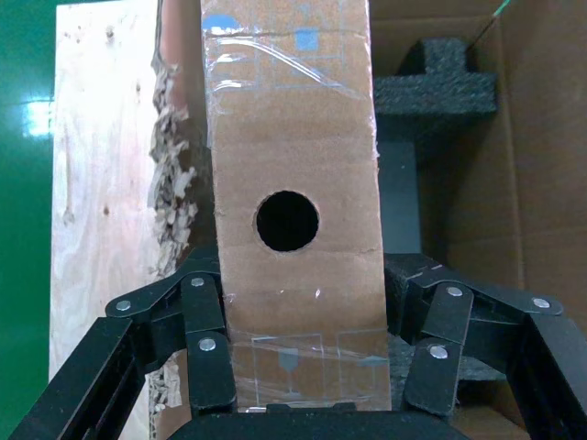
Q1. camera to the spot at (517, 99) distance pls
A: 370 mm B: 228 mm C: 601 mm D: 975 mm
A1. A

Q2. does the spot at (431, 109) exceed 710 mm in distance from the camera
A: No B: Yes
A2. A

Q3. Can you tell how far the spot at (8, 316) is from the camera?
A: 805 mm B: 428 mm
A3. B

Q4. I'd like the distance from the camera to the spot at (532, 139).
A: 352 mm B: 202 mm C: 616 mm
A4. A

